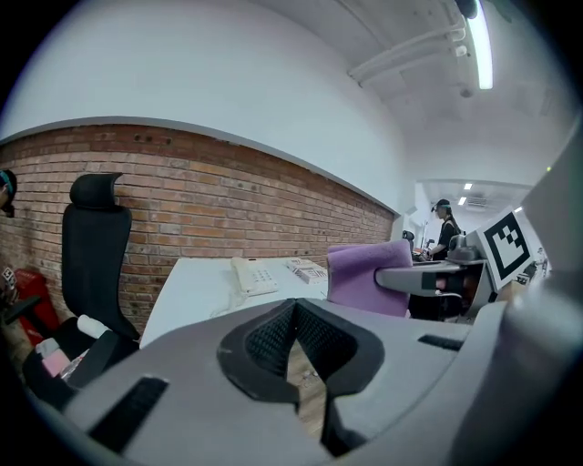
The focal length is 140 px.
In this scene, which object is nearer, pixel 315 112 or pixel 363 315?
pixel 363 315

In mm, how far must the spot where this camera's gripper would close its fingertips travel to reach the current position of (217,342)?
75

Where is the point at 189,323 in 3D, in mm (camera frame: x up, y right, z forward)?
(-231, -261, 262)

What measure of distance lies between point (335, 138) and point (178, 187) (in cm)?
113.9

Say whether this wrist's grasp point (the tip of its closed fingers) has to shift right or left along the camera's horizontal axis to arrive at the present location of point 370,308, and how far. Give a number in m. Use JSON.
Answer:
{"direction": "right", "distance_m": 0.097}

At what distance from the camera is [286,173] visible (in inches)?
36.37

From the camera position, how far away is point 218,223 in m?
0.73

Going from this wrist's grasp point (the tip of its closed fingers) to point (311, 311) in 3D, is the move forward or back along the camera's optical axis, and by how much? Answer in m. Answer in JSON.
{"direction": "back", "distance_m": 0.027}

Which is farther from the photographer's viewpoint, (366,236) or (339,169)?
(366,236)

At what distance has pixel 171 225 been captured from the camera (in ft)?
1.94

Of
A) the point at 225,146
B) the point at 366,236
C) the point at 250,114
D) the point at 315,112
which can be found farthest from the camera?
the point at 366,236

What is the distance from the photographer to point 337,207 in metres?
1.27

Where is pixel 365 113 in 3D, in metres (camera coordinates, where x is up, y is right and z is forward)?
(1.354, 0.822, 1.157)

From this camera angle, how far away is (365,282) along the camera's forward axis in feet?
0.55

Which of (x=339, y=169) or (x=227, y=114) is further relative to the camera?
(x=339, y=169)

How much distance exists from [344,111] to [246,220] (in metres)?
1.29

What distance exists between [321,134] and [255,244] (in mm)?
911

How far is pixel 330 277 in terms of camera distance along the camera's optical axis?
188 mm

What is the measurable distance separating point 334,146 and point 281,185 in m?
0.54

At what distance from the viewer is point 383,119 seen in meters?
1.42

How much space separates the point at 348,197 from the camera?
53.12 inches

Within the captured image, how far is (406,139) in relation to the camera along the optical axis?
202.2cm

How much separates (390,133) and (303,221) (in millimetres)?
2062

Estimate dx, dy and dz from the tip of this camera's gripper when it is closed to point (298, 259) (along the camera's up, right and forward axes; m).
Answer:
(-0.125, 0.027, 0.774)

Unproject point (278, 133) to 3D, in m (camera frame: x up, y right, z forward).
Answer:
(0.578, -0.085, 0.696)

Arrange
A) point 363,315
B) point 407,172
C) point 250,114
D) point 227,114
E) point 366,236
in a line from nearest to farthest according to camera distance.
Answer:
point 363,315 < point 227,114 < point 250,114 < point 366,236 < point 407,172

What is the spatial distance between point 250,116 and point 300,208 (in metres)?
0.68
